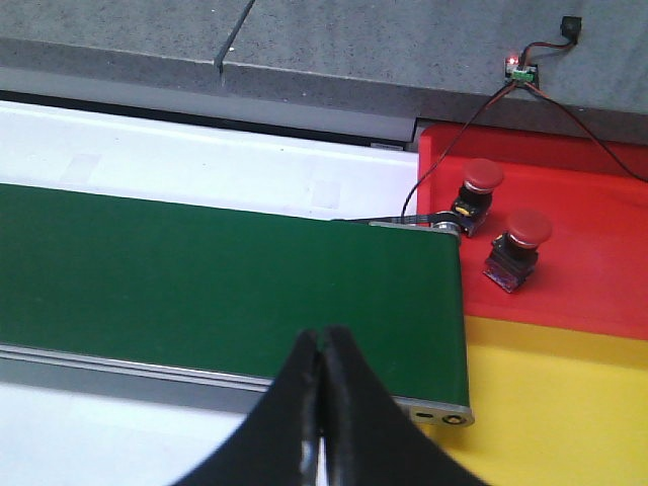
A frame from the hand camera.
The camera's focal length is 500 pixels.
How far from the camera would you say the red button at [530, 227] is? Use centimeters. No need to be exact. The camera is 42 centimeters from the red button at [530, 227].
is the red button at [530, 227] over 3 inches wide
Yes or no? no
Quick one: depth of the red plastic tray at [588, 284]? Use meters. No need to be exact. Roughly 0.48 meters.
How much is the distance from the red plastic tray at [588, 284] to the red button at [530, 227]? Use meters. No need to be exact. That's roughly 0.11 meters.
